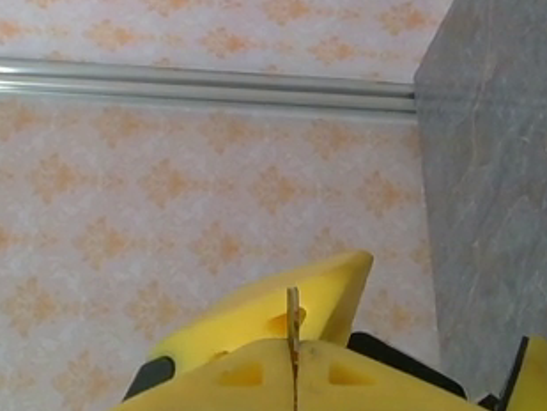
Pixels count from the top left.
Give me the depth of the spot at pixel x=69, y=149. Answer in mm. 794 mm.
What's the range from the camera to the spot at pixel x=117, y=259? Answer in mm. 755 mm.
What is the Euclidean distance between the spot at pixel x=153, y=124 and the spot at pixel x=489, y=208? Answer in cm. 41.8 cm.
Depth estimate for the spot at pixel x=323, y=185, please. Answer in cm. 80.7 cm.
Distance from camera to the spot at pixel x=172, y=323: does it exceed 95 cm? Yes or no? No.
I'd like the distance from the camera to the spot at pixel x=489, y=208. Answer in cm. 55.7 cm.
